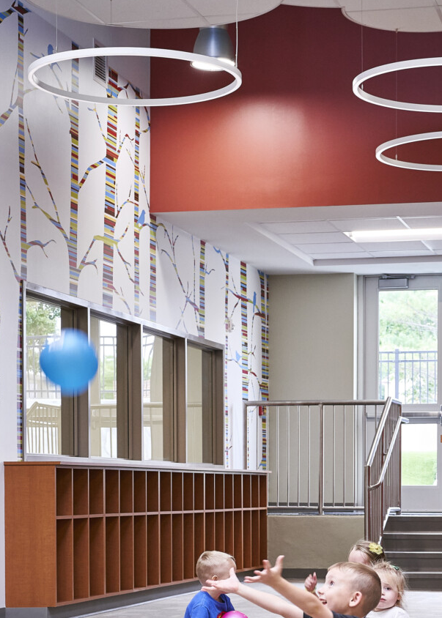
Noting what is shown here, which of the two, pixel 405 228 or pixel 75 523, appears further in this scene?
pixel 405 228

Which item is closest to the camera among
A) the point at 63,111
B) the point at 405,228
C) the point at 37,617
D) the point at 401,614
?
the point at 401,614

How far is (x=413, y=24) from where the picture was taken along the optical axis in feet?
31.3

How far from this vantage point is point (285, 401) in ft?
45.2

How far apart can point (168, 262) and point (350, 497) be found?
4375mm

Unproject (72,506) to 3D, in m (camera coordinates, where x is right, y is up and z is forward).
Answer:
(-1.03, -1.38, 8.63)

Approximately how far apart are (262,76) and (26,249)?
10.5ft

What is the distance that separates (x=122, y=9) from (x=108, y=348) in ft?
10.5

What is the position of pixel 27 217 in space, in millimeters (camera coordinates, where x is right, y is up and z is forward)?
(-1409, 663, 9092)

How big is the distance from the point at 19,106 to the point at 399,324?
24.8 feet

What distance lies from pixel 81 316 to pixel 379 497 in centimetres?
357

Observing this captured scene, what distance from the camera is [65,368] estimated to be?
388 inches

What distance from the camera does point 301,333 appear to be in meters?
15.3

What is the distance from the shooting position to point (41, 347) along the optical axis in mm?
9418

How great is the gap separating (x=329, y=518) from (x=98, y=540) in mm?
4330

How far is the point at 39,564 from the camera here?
8.28 m

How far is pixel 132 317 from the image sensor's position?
11.0 metres

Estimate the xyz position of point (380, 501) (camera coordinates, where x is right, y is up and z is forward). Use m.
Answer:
(1.52, -1.85, 11.73)

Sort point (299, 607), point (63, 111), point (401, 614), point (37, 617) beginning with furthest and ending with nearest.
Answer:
point (63, 111) → point (37, 617) → point (401, 614) → point (299, 607)

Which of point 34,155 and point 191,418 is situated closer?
point 34,155

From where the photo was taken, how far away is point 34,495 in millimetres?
8397

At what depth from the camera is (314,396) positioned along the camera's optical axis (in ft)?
49.8

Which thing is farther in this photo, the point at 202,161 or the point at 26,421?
the point at 202,161
